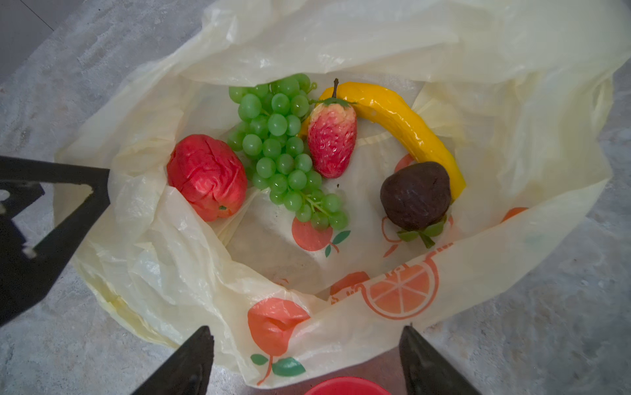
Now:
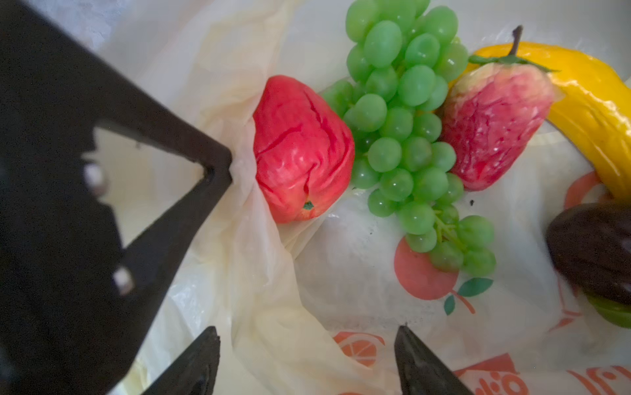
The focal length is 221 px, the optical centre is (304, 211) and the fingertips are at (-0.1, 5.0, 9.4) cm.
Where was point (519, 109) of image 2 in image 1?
[337, 129]
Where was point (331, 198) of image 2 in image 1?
[237, 200]
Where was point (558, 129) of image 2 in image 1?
[388, 130]
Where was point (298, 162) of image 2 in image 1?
[204, 185]
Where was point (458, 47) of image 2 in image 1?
[299, 97]
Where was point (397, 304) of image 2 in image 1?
[294, 256]
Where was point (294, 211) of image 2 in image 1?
[213, 212]
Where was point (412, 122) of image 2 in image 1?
[281, 145]
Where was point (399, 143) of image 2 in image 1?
[272, 159]
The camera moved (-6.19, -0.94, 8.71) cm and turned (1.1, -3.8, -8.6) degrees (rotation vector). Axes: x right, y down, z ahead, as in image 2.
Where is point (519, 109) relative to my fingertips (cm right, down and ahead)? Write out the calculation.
Match in image 1: (337, 129)
Lens distortion: small
With the camera's turn undone = (337, 129) rotated by (-1.1, 3.8, 8.6) degrees = (364, 140)
Parallax in x = 364 − 519 = -155 px
Pixels from centre = 364 − 304 = 60 px
Depth = (focal length × move right − pixels from centre × move ahead) ÷ parallax = (221 × (-6.19) − 60 × 8.71) ÷ (-155) = (-1367.99 − 522.6) ÷ (-155) = -1890.59 ÷ (-155) = 12.2 cm
Right of the camera ≈ 11.8 cm
Down from the camera ≈ -5.3 cm
Offset = (right, down, depth) − fingertips = (11.8, -5.3, 12.2) − (-0.1, 5.0, 9.4) = (11.9, -10.3, 2.8) cm
Between the fingers? no
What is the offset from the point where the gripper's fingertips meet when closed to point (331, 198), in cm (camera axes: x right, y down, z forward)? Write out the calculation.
Match in image 1: (237, 200)
Lens distortion: small
With the camera's turn undone = (237, 200) rotated by (-1.1, 3.8, 8.6) degrees = (255, 196)
Parallax in x = 255 − 331 = -76 px
Pixels from centre = 255 − 304 = -49 px
Depth = (focal length × move right − pixels from centre × move ahead) ÷ parallax = (221 × (-6.19) − (-49) × 8.71) ÷ (-76) = (-1367.99 − (-426.79)) ÷ (-76) = -941.2 ÷ (-76) = 12.4 cm
Right of the camera = (x − centre x) × depth ÷ focal length = (331 − 304) × 12.4 ÷ 221 = 1.5 cm
Down from the camera = (y − centre y) × depth ÷ focal length = (198 − 211) × 12.4 ÷ 221 = -0.7 cm
Offset = (right, down, depth) − fingertips = (1.5, -0.7, 12.4) − (-0.1, 5.0, 9.4) = (1.6, -5.7, 3.0) cm
Between the fingers? no
